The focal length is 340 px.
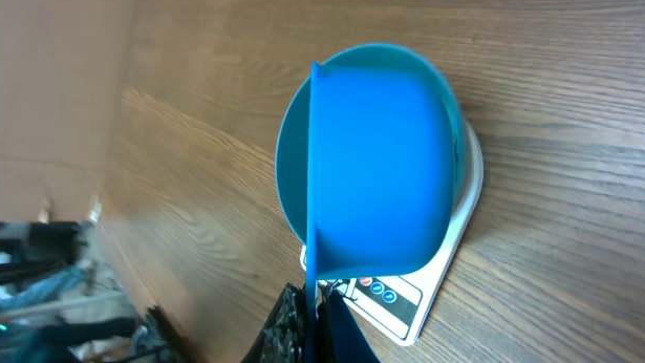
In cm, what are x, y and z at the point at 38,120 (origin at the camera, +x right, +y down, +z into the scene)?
(-65.1, -14.1, 76.6)

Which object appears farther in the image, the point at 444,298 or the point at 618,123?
the point at 444,298

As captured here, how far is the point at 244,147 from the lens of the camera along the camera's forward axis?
0.51m

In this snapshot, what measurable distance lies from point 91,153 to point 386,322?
88.1cm

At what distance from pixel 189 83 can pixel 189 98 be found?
29 millimetres

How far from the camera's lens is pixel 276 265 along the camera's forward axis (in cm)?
44.5

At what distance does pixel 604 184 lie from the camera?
9.40 inches

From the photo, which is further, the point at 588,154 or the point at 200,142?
the point at 200,142

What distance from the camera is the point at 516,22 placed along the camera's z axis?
0.928 ft

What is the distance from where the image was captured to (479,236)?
0.29 meters

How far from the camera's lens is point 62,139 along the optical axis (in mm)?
815

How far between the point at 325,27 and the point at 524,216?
1.010 feet

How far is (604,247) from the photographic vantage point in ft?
0.78

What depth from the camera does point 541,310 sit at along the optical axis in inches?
10.14

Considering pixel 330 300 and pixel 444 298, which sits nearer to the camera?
pixel 330 300

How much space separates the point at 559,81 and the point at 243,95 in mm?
400

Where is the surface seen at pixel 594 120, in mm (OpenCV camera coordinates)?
(197, -45, 245)

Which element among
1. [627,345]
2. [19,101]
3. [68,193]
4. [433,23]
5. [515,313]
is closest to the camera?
[627,345]

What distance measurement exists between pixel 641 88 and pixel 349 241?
0.860ft

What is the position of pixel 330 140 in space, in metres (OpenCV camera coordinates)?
(0.002, -0.011, 0.091)

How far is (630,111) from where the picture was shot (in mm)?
233

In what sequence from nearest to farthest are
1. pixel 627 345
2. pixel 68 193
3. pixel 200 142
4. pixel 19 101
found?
pixel 627 345 → pixel 200 142 → pixel 19 101 → pixel 68 193

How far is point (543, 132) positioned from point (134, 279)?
30.83 inches
